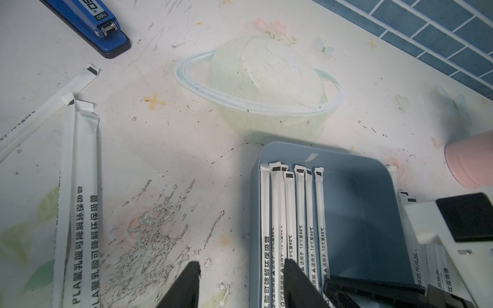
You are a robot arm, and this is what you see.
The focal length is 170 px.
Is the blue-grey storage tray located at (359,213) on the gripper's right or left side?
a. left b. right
b. right
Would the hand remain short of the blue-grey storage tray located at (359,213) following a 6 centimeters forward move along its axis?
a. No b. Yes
b. Yes
